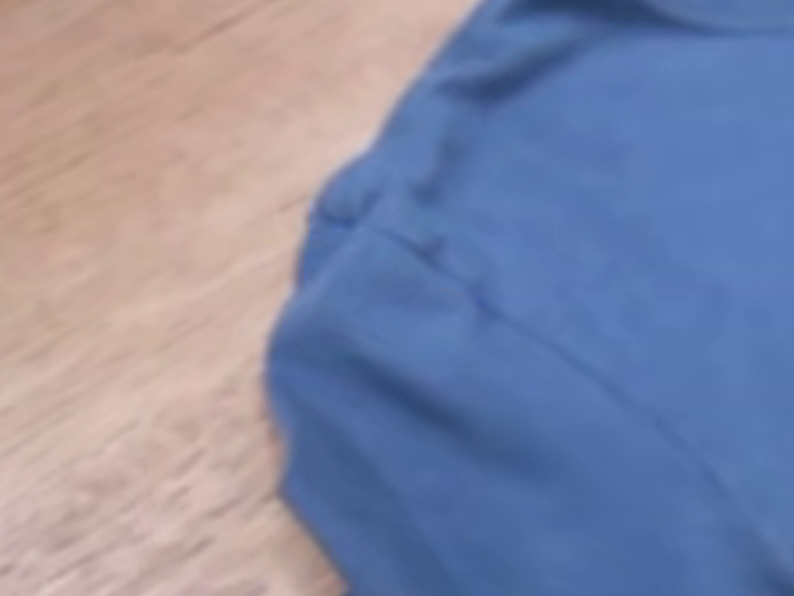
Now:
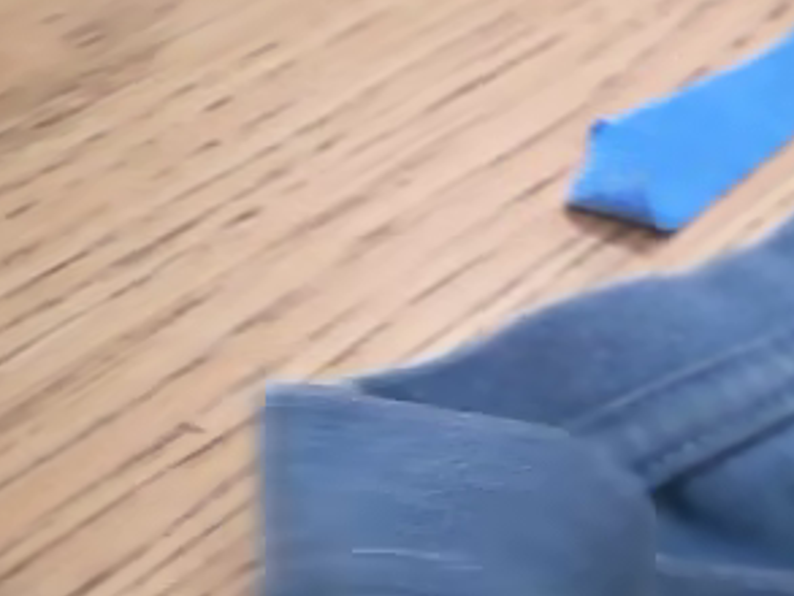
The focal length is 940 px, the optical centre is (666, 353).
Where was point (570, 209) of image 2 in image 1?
out of view
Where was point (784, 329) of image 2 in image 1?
out of view
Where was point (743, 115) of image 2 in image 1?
out of view
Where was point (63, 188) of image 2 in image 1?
out of view
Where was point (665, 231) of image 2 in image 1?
out of view
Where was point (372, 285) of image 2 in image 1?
out of view
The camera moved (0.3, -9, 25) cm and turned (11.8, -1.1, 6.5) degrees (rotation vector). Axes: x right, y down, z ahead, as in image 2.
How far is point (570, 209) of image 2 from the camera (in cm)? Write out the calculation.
Match in image 1: out of view, so can't triangulate
Depth: about 12.5 cm
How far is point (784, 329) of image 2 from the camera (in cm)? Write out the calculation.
Match in image 1: out of view, so can't triangulate
Depth: about 11.1 cm
